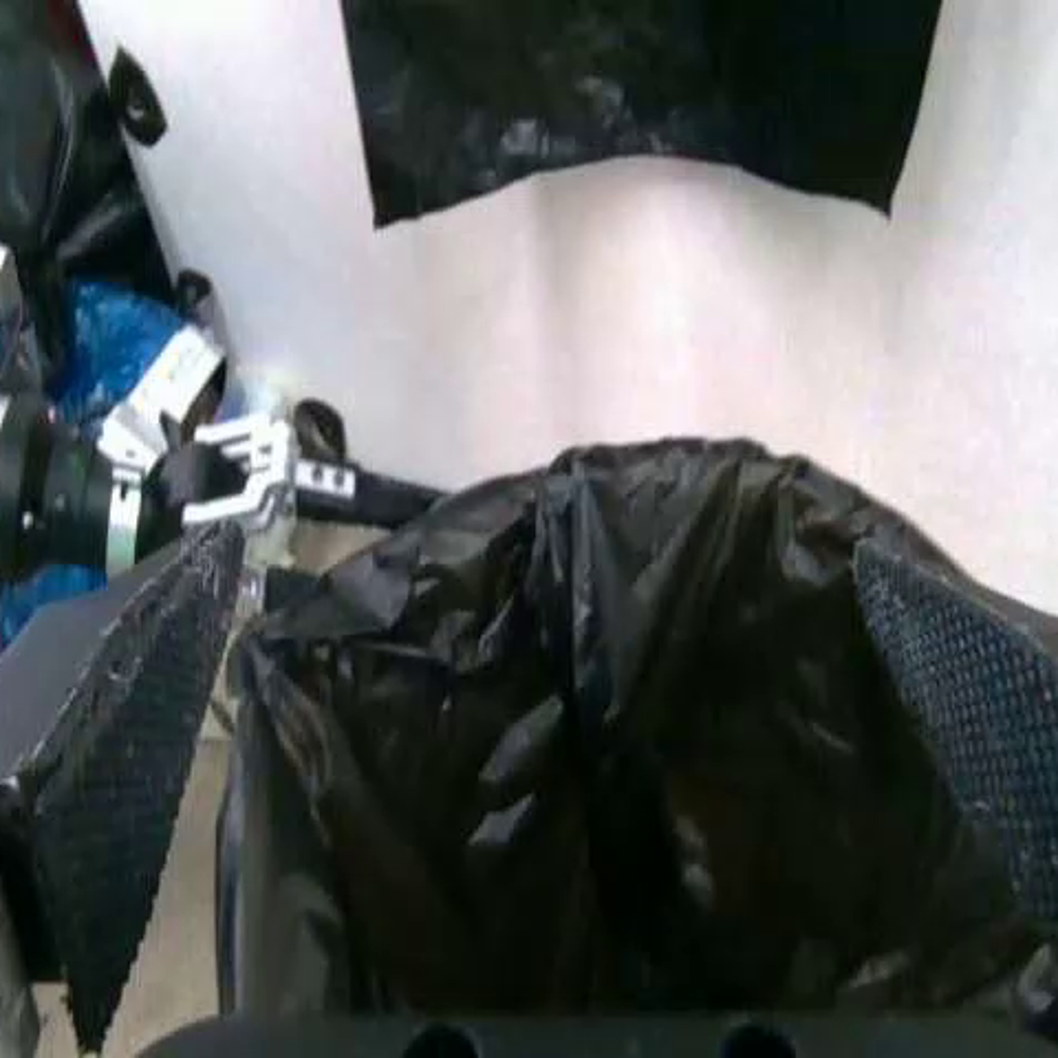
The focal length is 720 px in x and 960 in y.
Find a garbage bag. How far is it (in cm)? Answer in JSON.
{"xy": [483, 93], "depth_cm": 40.3}
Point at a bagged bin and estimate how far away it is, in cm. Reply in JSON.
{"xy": [589, 748], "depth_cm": 32.9}
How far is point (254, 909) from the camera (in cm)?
21.0
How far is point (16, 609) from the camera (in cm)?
59.0
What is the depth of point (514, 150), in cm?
42.8
